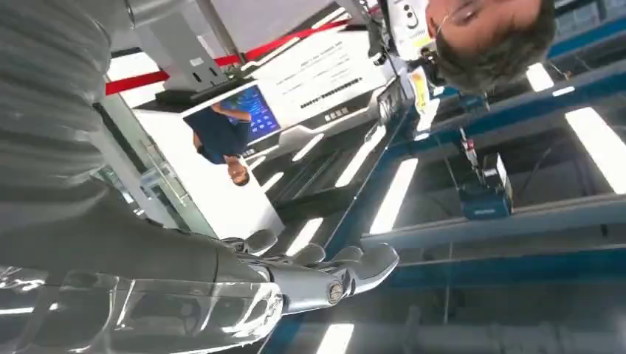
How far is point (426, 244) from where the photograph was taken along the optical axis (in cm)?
249.8

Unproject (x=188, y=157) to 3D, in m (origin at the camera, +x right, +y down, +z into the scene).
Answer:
(-1.361, -0.241, 3.487)

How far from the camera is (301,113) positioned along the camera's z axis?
905.9cm

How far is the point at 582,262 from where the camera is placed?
162.0 cm

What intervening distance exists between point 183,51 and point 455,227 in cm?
204.9

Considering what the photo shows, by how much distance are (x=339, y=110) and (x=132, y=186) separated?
5.738 meters

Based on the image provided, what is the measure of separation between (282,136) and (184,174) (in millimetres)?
6398

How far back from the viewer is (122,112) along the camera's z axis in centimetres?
328.4

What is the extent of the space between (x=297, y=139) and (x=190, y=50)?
26.881 ft

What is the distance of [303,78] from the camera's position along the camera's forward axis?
842.7 cm

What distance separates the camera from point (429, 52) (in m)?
1.835

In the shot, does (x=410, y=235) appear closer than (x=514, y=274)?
No

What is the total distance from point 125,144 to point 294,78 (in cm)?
566.3

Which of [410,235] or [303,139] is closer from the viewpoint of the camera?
[410,235]

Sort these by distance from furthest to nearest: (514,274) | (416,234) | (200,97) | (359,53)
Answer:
(359,53) → (416,234) → (514,274) → (200,97)

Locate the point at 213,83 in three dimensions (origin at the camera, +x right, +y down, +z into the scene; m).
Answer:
(-0.432, -0.416, 1.384)

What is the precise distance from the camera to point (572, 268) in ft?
5.433

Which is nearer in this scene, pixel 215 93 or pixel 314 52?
pixel 215 93

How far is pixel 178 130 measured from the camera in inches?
136.21

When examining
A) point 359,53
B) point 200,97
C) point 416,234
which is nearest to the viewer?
point 200,97

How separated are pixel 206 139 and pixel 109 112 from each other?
4.314 feet

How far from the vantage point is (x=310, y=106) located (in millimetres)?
8810

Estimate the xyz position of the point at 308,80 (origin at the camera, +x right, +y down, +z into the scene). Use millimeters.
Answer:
(-110, -2610, 8374)
